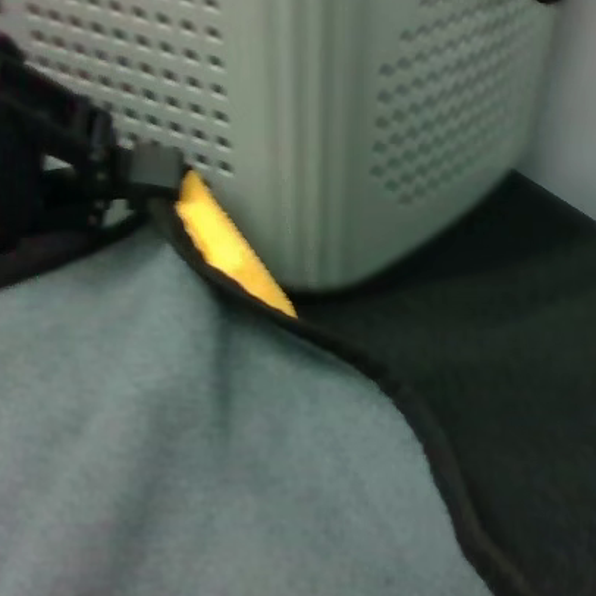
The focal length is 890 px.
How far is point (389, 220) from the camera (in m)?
0.366
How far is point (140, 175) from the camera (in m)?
0.325
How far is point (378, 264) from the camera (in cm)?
37.5
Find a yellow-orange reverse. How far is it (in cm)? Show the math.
Pixel: (226, 250)
Edge pixels: (210, 266), (246, 241)
Size in the image = √((246 − 210)² + (266 − 241)²) = 44 px
True size ≈ 1.7 cm
Distance from the camera = focal length × true size / size in the image = 890 × 1.7 / 44 = 34.4 cm
